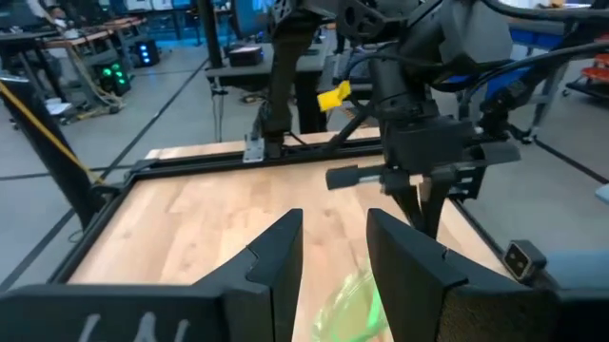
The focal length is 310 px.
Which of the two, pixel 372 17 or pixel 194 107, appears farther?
pixel 194 107

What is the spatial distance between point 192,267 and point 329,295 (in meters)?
0.243

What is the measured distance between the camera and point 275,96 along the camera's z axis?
67.6cm

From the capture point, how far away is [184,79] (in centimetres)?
510.5

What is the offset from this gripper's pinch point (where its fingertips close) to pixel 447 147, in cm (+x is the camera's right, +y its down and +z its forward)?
(11.4, -4.3, 16.1)

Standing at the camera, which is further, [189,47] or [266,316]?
[189,47]

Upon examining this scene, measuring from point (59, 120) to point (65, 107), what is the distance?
195 millimetres

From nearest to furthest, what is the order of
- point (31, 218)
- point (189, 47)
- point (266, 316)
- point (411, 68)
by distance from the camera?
point (266, 316) < point (411, 68) < point (31, 218) < point (189, 47)

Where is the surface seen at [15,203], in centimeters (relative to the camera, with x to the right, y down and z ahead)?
(-224.4, 22.7, 235.2)

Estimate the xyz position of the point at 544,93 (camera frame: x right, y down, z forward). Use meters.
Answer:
(1.842, -0.627, 2.366)

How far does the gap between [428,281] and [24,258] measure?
2.518m

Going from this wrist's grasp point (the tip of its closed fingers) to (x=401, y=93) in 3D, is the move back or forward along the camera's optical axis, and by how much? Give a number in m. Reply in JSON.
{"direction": "forward", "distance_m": 0.170}

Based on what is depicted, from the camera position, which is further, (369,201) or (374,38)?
(369,201)

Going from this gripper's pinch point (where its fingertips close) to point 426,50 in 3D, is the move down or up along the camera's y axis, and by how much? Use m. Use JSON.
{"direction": "up", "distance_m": 0.120}

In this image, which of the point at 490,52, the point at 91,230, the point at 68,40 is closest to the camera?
the point at 490,52

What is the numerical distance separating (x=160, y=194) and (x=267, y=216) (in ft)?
0.934

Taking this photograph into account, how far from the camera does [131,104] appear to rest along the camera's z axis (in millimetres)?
4190

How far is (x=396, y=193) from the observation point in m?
0.302

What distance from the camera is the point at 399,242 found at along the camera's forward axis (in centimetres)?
7.9

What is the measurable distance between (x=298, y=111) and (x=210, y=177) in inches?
19.93

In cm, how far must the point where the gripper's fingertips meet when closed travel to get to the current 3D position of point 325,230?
48.8

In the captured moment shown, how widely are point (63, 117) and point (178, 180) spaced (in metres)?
4.118

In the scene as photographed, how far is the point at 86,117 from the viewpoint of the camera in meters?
3.851

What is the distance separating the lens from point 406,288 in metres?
0.075

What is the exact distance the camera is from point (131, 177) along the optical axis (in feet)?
2.542

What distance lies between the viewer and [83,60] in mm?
4172

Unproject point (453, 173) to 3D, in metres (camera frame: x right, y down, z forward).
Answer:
(0.135, -0.001, 0.285)
